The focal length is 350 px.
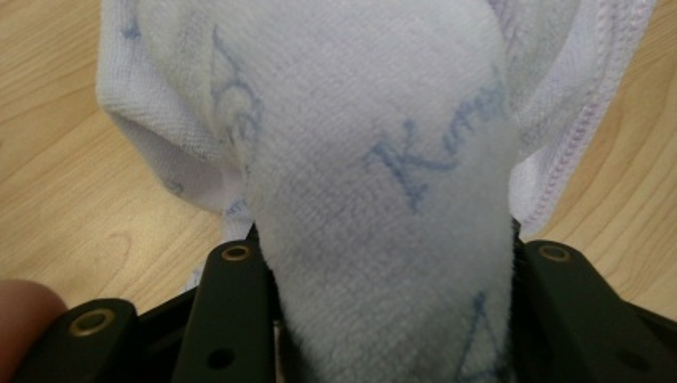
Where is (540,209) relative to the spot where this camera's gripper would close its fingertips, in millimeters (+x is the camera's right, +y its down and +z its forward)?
(81, 1, 41)

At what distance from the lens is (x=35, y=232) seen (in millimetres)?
142

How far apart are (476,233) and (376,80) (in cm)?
3.3

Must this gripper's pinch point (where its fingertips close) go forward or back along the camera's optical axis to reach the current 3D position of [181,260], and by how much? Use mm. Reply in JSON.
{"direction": "forward", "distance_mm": 35}

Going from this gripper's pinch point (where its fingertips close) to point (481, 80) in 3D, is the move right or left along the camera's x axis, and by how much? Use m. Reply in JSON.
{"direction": "right", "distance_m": 0.017}

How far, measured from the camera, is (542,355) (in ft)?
0.21

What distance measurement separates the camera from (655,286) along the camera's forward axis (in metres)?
0.18

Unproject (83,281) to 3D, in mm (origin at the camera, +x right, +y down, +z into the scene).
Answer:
(-106, 37, 143)

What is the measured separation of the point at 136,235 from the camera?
14.7cm

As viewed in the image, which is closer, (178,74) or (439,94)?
(439,94)

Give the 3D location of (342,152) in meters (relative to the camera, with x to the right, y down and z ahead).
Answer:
(0.001, -0.007, 0.061)

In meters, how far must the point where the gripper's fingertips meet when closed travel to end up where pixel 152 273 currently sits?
0.10

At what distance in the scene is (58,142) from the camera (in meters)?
0.14

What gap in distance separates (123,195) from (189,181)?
48 mm

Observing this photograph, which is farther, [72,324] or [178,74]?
[178,74]

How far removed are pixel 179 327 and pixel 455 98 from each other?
0.236 ft

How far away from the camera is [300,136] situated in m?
0.06

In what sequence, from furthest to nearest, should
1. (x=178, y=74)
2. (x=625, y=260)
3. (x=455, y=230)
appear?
1. (x=625, y=260)
2. (x=178, y=74)
3. (x=455, y=230)

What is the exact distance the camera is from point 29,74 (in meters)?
0.15

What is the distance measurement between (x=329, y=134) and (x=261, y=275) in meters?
0.03

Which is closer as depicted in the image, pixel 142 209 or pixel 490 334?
pixel 490 334

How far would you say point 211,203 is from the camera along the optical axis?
13.4 centimetres

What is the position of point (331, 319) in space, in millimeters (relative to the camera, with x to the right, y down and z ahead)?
(-1, 23, 62)

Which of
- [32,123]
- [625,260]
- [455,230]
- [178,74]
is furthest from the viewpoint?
[625,260]

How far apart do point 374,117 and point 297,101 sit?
15 millimetres

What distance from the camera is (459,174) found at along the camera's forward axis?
6.1 centimetres
